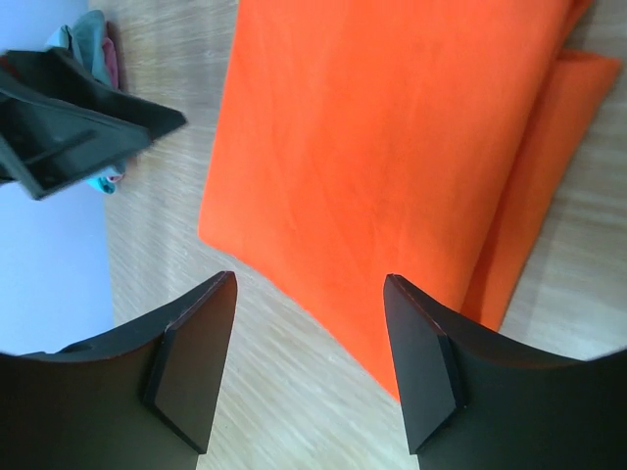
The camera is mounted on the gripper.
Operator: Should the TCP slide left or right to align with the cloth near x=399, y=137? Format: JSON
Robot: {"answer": "right"}
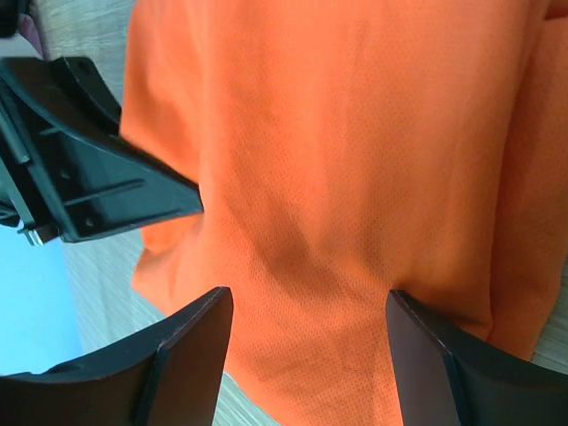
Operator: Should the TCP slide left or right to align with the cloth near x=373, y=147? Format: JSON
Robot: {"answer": "right"}
